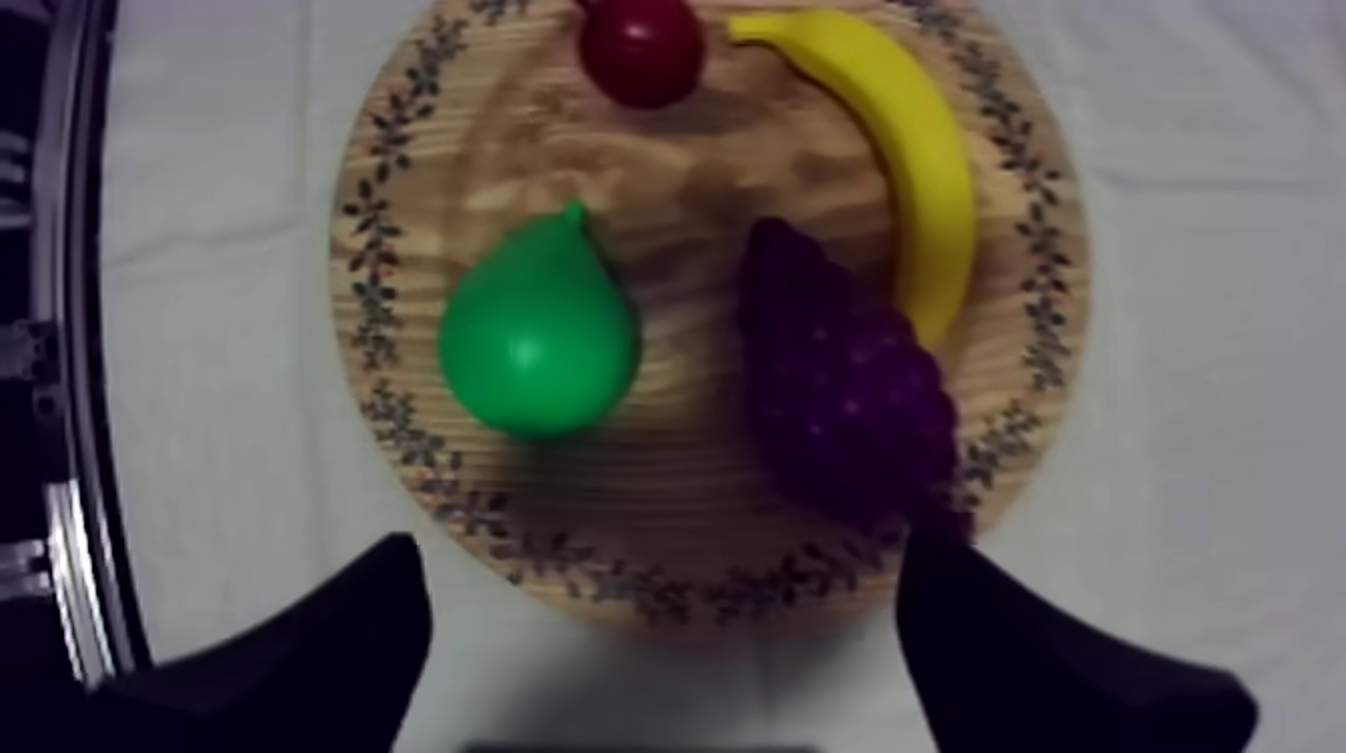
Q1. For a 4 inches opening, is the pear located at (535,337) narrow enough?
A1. Yes.

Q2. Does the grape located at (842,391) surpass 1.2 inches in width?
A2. Yes.

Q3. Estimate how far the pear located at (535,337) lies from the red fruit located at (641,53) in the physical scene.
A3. 4.4 inches.

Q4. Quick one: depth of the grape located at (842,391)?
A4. 9.6 inches.

